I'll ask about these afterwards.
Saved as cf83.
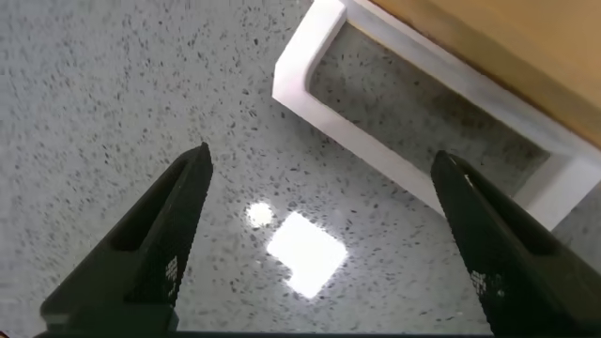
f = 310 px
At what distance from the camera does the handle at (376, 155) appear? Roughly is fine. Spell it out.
six inches
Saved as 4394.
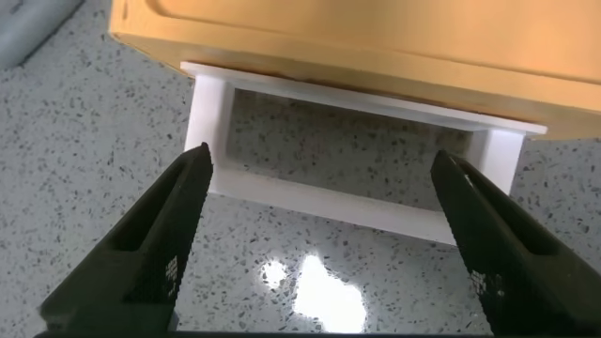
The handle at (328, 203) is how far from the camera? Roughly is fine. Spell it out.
five inches
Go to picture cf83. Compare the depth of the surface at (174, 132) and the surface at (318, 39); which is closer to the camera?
the surface at (318, 39)
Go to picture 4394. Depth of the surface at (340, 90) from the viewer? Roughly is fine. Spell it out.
five inches
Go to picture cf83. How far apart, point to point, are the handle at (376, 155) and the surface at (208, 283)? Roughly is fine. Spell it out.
six inches
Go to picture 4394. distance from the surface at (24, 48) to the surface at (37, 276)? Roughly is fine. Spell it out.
six inches
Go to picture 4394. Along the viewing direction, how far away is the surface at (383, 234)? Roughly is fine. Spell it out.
seven inches
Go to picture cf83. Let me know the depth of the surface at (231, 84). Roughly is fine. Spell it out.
eight inches
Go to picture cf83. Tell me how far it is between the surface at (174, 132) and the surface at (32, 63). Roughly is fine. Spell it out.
five inches
